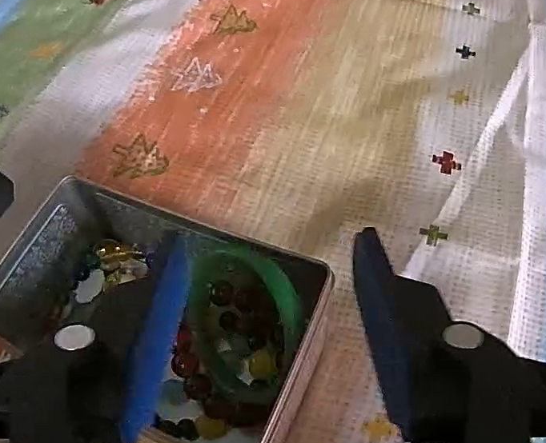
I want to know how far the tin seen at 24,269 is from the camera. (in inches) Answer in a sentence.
From the viewpoint of this photo, the tin seen at 24,269 is 8.5 in away.
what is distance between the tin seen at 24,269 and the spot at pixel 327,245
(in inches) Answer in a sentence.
The direct distance between the tin seen at 24,269 and the spot at pixel 327,245 works out to 6.4 in.
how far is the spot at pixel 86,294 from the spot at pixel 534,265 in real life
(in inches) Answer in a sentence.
The distance of the spot at pixel 534,265 from the spot at pixel 86,294 is about 10.0 in.
